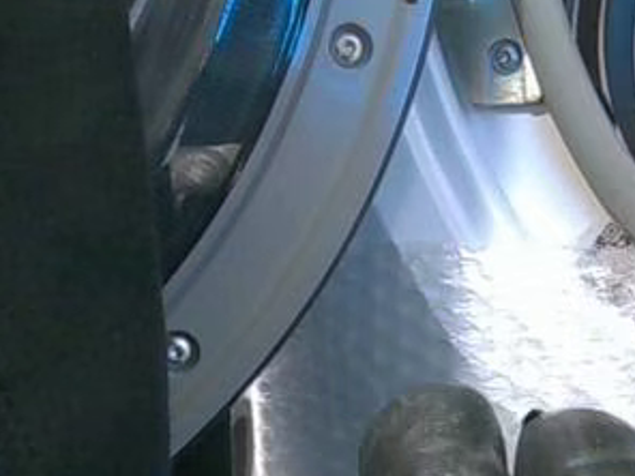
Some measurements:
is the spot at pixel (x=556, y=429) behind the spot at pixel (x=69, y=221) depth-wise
No

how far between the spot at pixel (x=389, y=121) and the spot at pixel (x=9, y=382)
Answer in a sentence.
The Euclidean distance from the spot at pixel (x=389, y=121) to the spot at pixel (x=9, y=382) measures 13.5 centimeters.

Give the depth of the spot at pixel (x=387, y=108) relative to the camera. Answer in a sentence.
From the viewpoint of this photo, the spot at pixel (x=387, y=108) is 25.1 centimeters away.

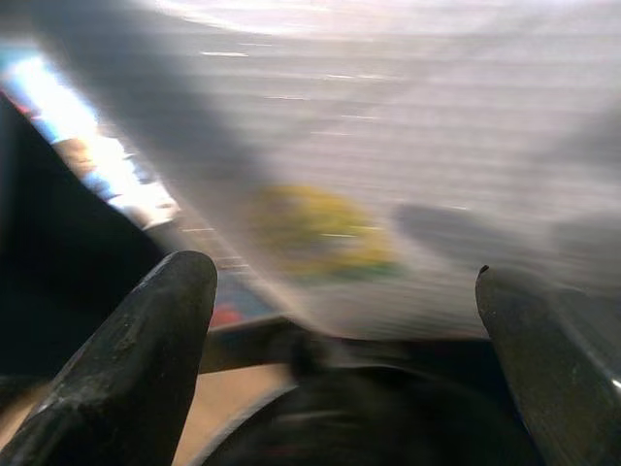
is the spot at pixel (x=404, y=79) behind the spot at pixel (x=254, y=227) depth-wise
No

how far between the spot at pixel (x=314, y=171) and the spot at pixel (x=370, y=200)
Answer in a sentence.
The Euclidean distance from the spot at pixel (x=314, y=171) to the spot at pixel (x=370, y=200) measures 2.9 centimeters.

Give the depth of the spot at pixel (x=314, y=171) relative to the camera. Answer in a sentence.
From the viewpoint of this photo, the spot at pixel (x=314, y=171) is 18.1 centimeters away.

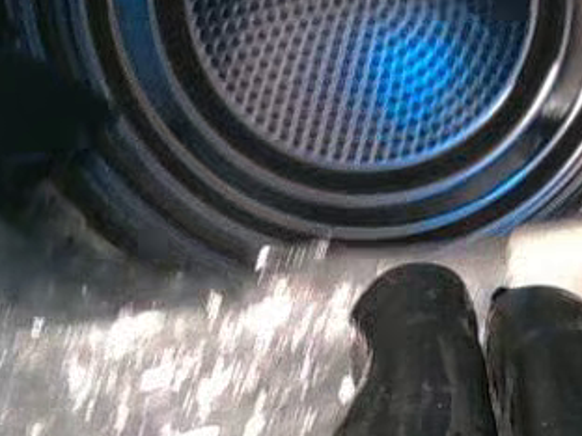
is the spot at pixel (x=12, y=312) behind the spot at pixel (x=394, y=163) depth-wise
No

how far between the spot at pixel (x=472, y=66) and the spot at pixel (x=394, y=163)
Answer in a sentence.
The Euclidean distance from the spot at pixel (x=472, y=66) to the spot at pixel (x=394, y=163) measures 11.9 centimeters.

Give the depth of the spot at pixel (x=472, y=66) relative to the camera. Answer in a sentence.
From the viewpoint of this photo, the spot at pixel (x=472, y=66) is 70.3 centimeters away.

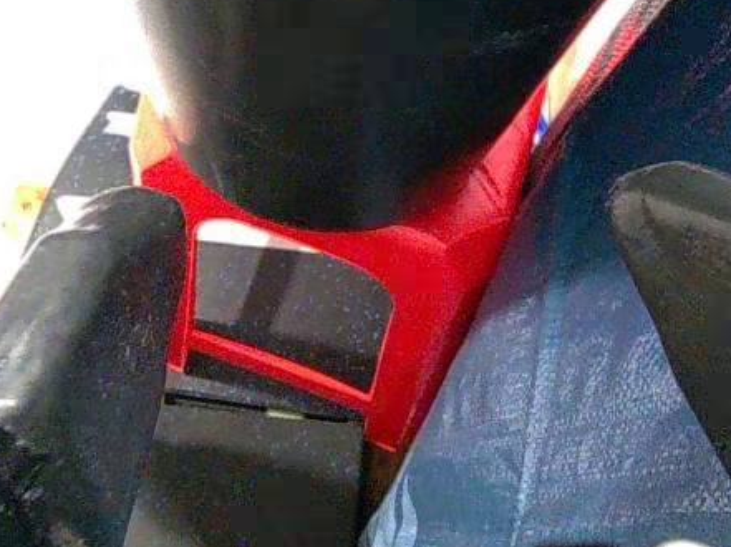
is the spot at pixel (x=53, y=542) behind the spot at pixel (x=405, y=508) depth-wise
No

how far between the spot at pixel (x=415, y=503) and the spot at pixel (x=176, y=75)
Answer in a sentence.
The Euclidean distance from the spot at pixel (x=415, y=503) to the spot at pixel (x=176, y=75) measures 26.8 centimeters.

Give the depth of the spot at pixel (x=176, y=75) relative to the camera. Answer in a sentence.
From the viewpoint of this photo, the spot at pixel (x=176, y=75) is 30.1 centimeters away.

